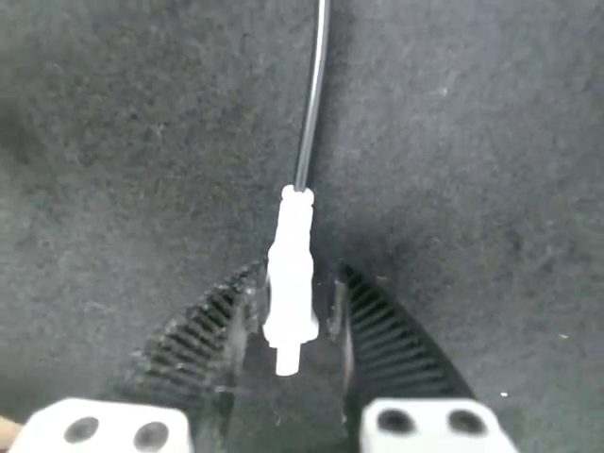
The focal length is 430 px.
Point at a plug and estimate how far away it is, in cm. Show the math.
Position in the image: (291, 247)
Edges: (290, 185), (290, 375)
Size in the image = 375 - 185 = 190 px
Physical size: about 5.5 cm
Depth = focal length * physical size / size in the image = 430 * 5.5 / 190 = 12.4 cm
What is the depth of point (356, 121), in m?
0.108
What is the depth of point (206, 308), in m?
0.107
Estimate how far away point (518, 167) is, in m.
0.112
